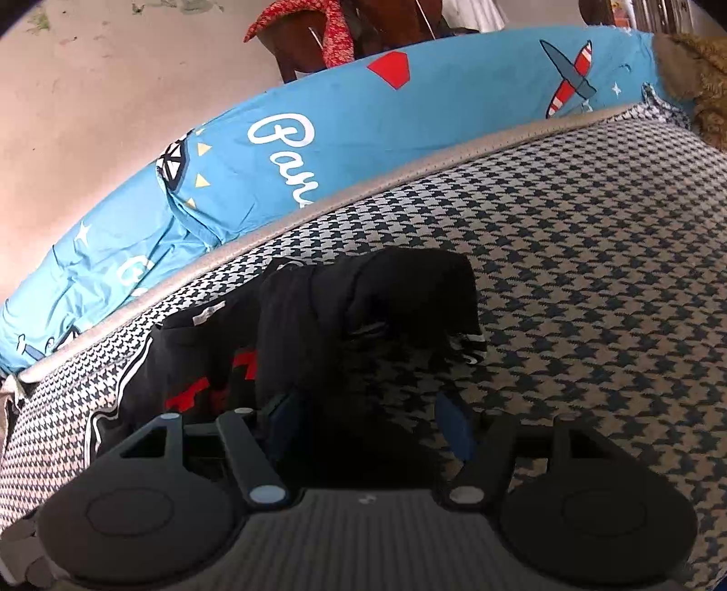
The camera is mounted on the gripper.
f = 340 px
Operator: Between the spot at pixel 311,167 and the spot at pixel 429,155, how far is it? I need it in inches. A rough figure will do. Digits only.
Robot: 6
Operator: How far does the spot at pixel 429,155 lie from the point of view of this shot? I need it in inches. A rough figure will do. Digits only.
Robot: 17
Operator: Kindly provide the distance between the spot at pixel 290,117 and the spot at pixel 543,382. I need it in inches. A rough figure will do. Digits only.
Robot: 16
